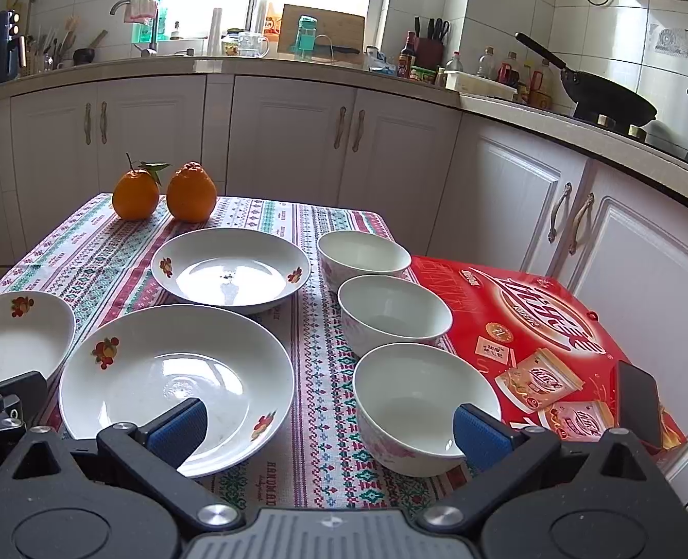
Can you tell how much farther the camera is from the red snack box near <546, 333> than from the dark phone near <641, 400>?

11.6 cm

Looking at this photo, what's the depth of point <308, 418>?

28.5 cm

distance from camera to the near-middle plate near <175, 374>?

29.1 cm

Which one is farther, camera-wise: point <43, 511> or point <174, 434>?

point <174, 434>

